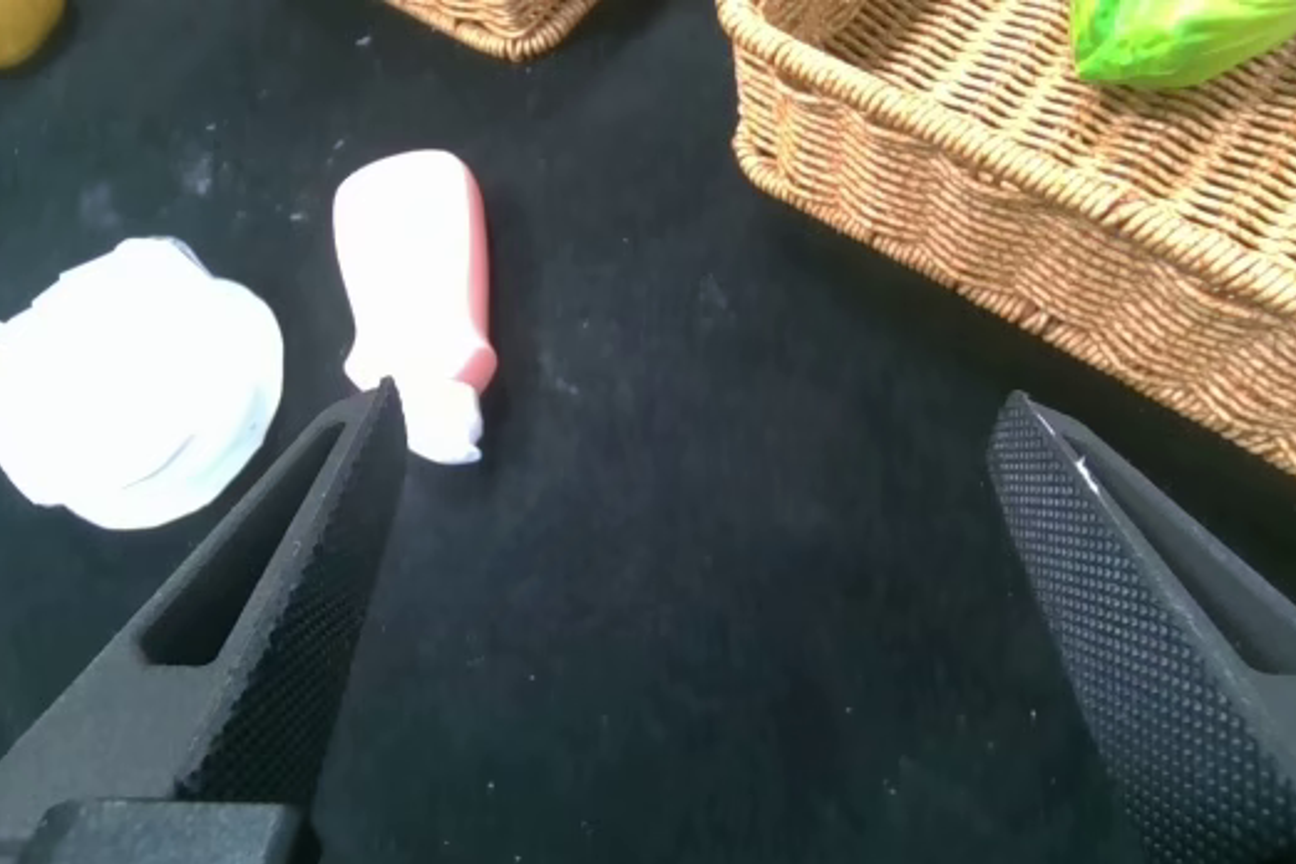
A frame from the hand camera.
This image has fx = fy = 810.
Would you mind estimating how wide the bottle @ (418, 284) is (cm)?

5 cm

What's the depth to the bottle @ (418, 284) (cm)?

27 cm

